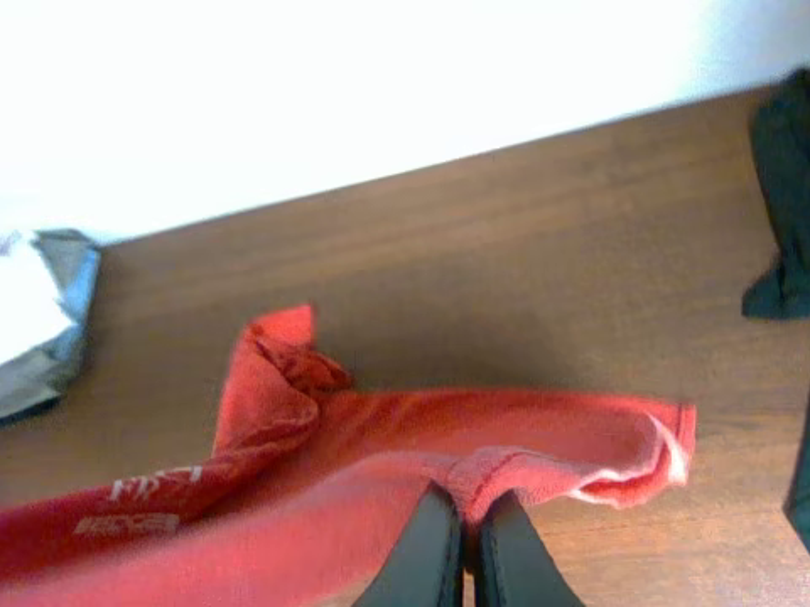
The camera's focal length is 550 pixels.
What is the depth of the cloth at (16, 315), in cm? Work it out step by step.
Real size ≈ 25.8 cm
Edge pixels: (16, 235), (16, 417)
Size in the image = 417 - 235 = 182 px
Depth = focal length × real size / size in the image = 550 × 25.8 / 182 = 78.0 cm
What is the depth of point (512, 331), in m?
0.627
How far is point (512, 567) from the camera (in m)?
0.061
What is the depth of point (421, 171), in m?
0.760
